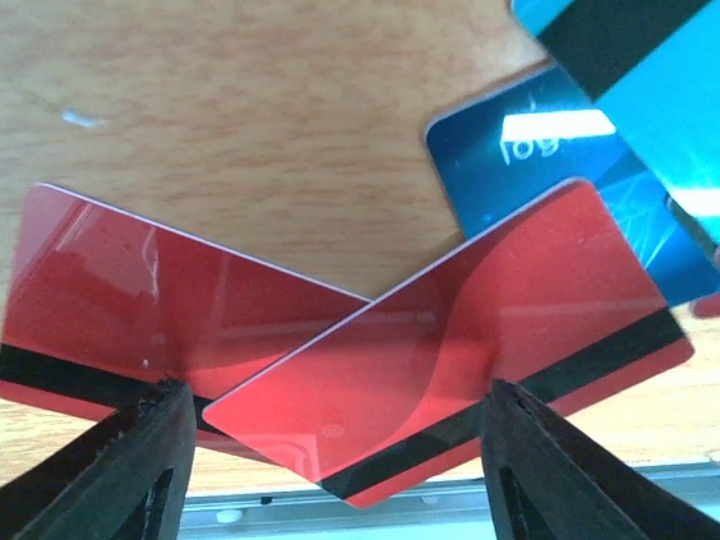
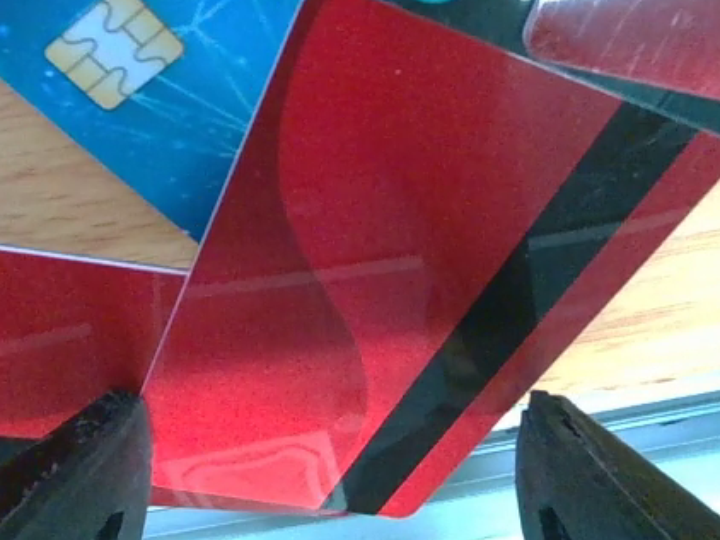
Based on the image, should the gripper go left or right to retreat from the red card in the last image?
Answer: left
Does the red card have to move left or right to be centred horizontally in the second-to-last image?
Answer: left
